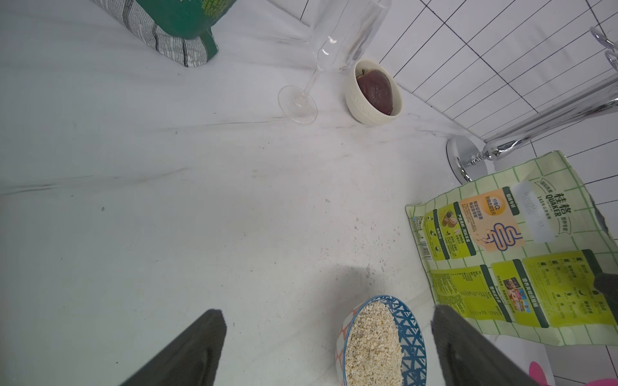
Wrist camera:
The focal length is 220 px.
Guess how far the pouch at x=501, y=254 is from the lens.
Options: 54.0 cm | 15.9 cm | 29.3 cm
29.3 cm

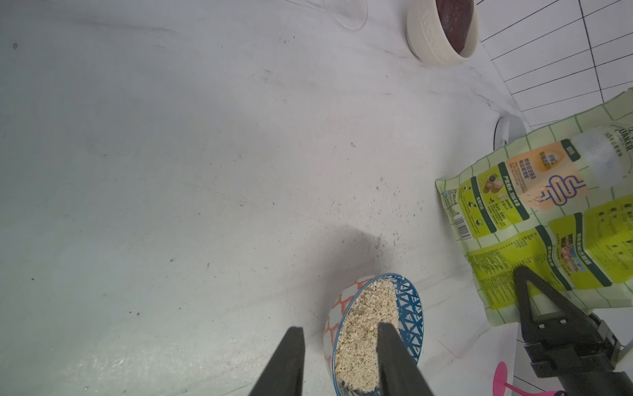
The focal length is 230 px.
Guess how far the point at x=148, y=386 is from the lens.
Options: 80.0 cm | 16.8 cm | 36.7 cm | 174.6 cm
16.8 cm

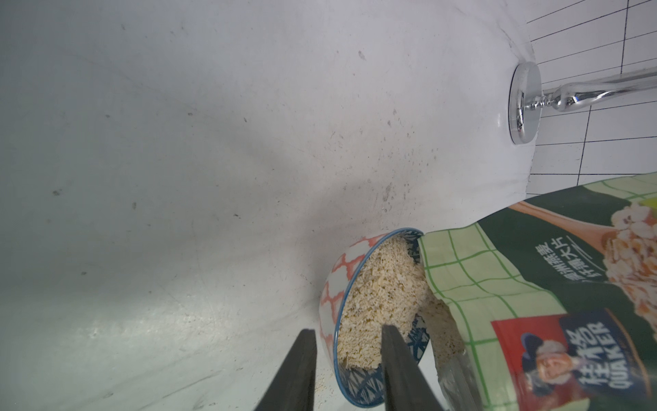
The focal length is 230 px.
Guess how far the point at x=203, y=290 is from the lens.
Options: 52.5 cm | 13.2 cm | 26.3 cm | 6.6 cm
13.2 cm

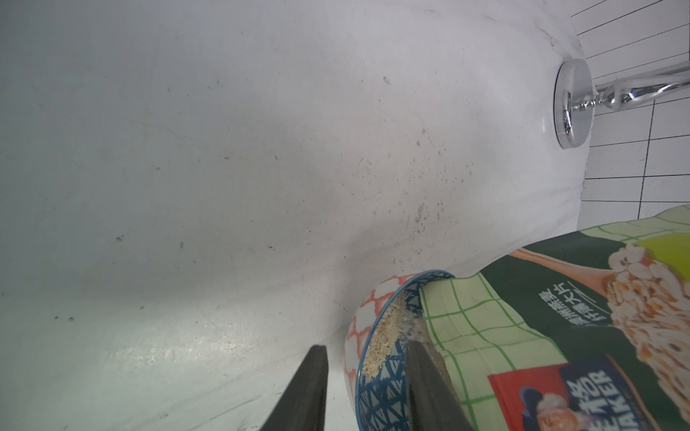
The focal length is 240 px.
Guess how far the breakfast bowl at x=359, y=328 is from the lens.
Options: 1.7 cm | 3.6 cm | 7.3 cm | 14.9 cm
14.9 cm

